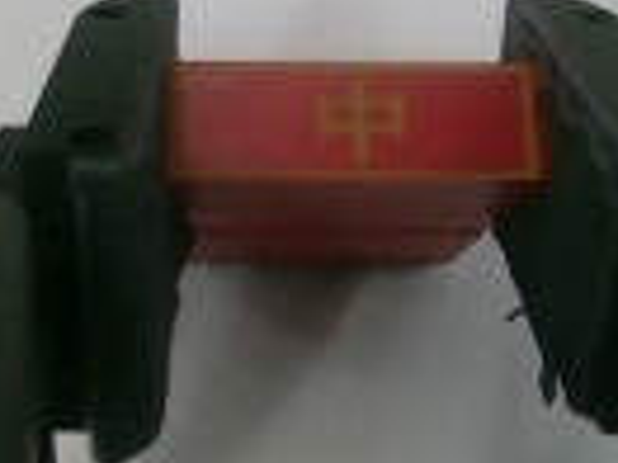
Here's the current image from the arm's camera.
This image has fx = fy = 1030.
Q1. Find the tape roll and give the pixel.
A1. Not visible

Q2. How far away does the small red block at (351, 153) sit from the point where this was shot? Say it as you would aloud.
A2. Three inches

